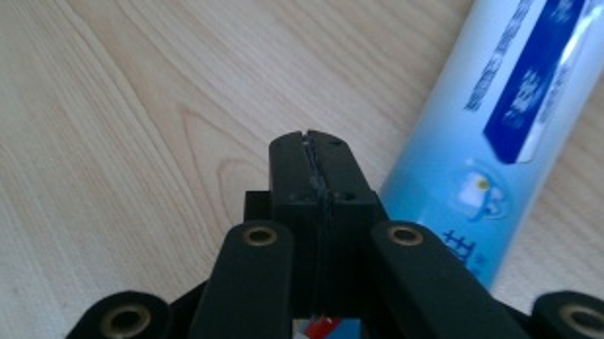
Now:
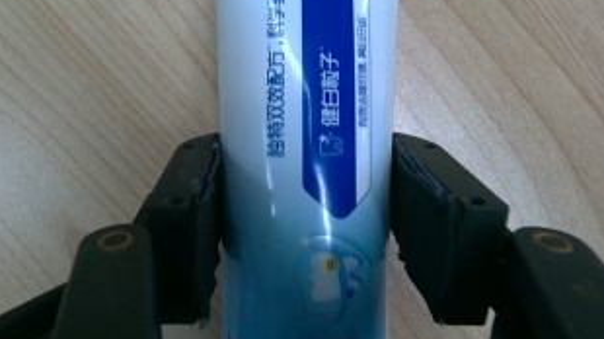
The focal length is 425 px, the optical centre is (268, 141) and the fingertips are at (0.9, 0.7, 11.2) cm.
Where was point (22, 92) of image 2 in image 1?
[258, 146]
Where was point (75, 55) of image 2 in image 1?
[297, 119]
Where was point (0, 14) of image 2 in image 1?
[244, 98]
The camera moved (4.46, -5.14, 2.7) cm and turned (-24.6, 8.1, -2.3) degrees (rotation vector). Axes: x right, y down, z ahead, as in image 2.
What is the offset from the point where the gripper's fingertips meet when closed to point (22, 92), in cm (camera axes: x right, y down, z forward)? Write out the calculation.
In image 1: (258, 146)
Lens distortion: small
Without the rotation = (258, 146) rotated by (24.6, -8.1, 2.3) degrees = (196, -51)
Parallax in x = 196 - 22 = 174 px
Pixels from centre = 196 - 268 = -72 px
Depth = (focal length * move right - pixels from centre * move ahead) / parallax = (425 * 4.46 - (-72) * 2.7) / 174 = (1895.5 - (-194.4)) / 174 = 2089.9 / 174 = 12.0 cm
Right of the camera = (x - centre x) * depth / focal length = (22 - 268) * 12.0 / 425 = -6.9 cm
Down from the camera = (y - centre y) * depth / focal length = (92 - 141) * 12.0 / 425 = -1.4 cm
From the fingertips = (right, down, depth) - fingertips = (-6.9, -1.4, 12.0) - (0.9, 0.7, 11.2) = (-7.8, -2.1, 0.8) cm
Between the fingers? no
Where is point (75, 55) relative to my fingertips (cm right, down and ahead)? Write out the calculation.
In image 1: (297, 119)
Lens distortion: small
Without the rotation = (297, 119) rotated by (24.6, -8.1, 2.3) degrees = (241, -81)
Parallax in x = 241 - 75 = 166 px
Pixels from centre = 241 - 268 = -27 px
Depth = (focal length * move right - pixels from centre * move ahead) / parallax = (425 * 4.46 - (-27) * 2.7) / 166 = (1895.5 - (-72.9)) / 166 = 1968.4 / 166 = 11.9 cm
Right of the camera = (x - centre x) * depth / focal length = (75 - 268) * 11.9 / 425 = -5.4 cm
Down from the camera = (y - centre y) * depth / focal length = (55 - 141) * 11.9 / 425 = -2.4 cm
From the fingertips = (right, down, depth) - fingertips = (-5.4, -2.4, 11.9) - (0.9, 0.7, 11.2) = (-6.3, -3.1, 0.7) cm
Between the fingers? no
